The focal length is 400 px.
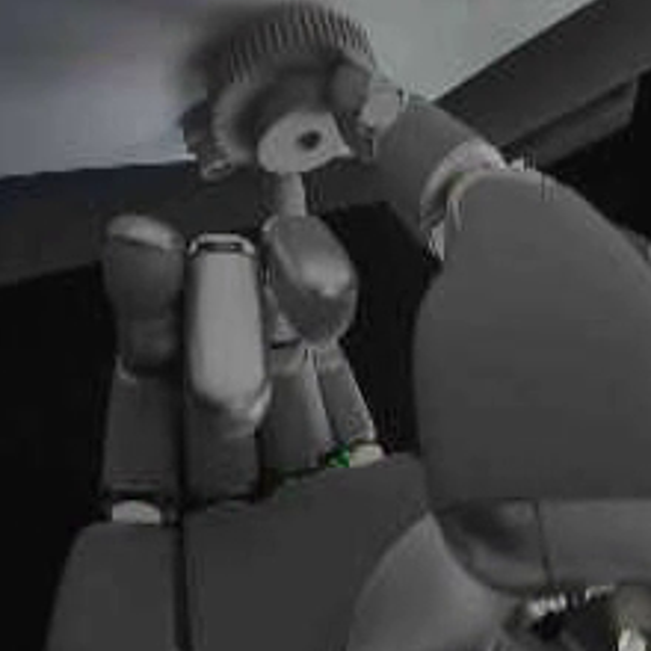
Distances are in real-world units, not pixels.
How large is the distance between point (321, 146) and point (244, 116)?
0.031 metres

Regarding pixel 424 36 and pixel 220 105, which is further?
pixel 424 36

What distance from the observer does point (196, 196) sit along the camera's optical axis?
0.257m

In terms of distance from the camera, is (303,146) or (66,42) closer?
(66,42)

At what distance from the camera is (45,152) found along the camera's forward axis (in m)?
0.120

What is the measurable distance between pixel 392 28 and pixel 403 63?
0.038m

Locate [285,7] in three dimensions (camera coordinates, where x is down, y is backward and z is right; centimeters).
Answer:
(-7.6, -10.4, -1.4)

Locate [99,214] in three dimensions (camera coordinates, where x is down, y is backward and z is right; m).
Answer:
(-0.046, -0.212, -0.135)

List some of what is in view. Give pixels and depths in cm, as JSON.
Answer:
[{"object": "small gear", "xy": [288, 93], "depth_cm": 11.6}]

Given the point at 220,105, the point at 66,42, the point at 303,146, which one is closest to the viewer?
the point at 66,42

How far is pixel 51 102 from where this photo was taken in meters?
0.098

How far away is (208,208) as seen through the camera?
0.297 meters

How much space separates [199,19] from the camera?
0.095m

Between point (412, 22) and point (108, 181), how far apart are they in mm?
157

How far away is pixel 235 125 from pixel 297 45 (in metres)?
0.032

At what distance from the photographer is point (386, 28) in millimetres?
135

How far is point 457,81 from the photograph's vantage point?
0.714 feet

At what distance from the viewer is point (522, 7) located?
0.480 feet
